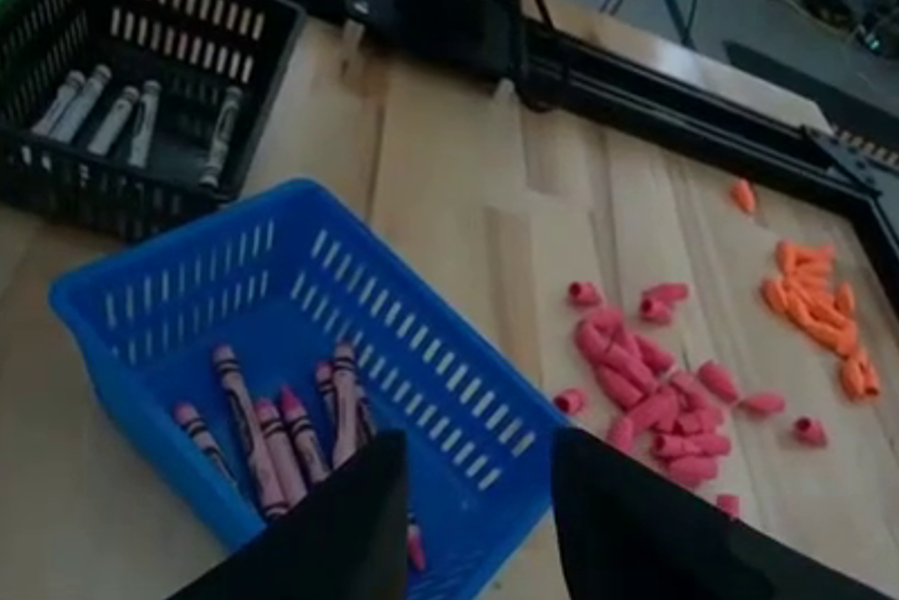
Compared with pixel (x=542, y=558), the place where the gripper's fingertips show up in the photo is higher.
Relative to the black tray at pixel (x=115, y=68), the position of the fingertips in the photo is lower.
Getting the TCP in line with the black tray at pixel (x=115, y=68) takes 16.2 centimeters to the left and 5.1 centimeters up.
